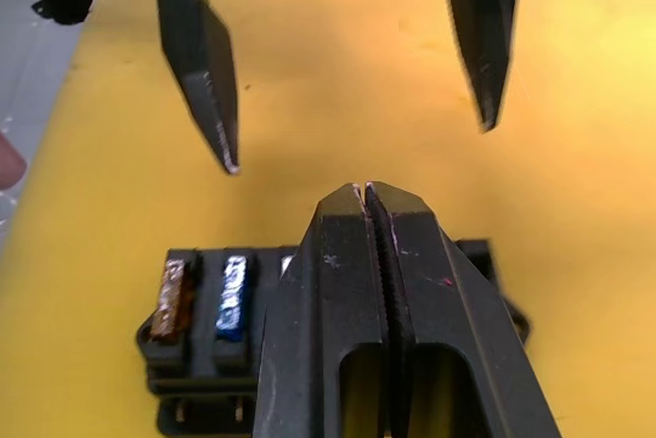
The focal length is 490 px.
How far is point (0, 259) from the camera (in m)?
0.17
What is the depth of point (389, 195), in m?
0.09
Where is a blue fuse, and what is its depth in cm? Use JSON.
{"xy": [232, 309], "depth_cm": 11.7}
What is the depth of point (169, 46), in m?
0.14
